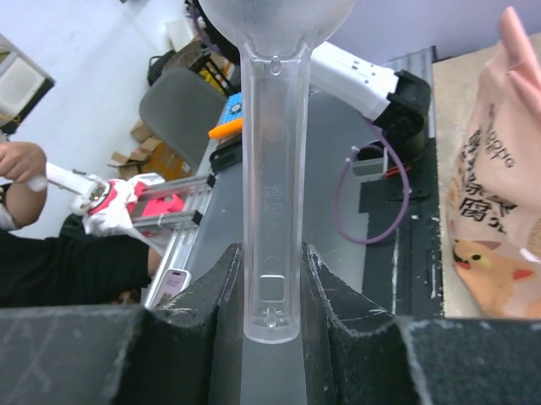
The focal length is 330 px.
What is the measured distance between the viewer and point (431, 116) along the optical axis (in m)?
0.617

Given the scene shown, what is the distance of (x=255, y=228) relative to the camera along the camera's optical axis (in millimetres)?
127

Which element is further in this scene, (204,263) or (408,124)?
(204,263)

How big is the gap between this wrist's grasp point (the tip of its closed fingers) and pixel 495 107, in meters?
0.234

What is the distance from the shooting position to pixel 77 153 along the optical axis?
205.0cm

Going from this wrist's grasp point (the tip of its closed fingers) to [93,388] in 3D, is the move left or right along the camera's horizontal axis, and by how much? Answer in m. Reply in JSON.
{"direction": "left", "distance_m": 0.016}

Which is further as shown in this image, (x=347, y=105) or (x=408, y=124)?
(x=347, y=105)

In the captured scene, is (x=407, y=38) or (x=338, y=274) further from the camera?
(x=407, y=38)

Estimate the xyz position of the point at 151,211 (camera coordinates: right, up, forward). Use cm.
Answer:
(-33.3, -1.0, 88.0)

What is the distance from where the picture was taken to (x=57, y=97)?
198.3 cm

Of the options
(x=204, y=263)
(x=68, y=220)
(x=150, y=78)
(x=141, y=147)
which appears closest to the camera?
(x=204, y=263)

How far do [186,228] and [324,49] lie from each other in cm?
50.1

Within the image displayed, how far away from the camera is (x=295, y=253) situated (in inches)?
5.09

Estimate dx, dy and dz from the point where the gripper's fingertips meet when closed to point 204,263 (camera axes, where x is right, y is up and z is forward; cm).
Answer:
(-15.0, -9.9, 54.0)

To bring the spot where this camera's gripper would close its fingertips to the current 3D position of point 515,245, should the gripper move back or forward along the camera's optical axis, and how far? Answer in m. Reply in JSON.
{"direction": "forward", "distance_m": 0.122}

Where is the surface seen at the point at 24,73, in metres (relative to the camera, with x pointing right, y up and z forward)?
(-1.411, 0.750, 1.838)

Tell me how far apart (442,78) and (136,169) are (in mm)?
1893

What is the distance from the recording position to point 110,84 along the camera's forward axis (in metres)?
2.284

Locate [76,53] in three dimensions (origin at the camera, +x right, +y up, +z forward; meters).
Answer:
(-1.281, 0.985, 2.096)

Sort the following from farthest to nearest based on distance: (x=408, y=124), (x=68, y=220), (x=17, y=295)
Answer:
1. (x=68, y=220)
2. (x=17, y=295)
3. (x=408, y=124)

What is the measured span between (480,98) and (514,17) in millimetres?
76

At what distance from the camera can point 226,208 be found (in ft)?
2.471

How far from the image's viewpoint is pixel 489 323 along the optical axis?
3.3 cm

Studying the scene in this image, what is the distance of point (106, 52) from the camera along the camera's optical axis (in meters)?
2.275

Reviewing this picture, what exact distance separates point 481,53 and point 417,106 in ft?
1.013

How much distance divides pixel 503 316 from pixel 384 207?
262 millimetres

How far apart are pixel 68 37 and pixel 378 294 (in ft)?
8.044
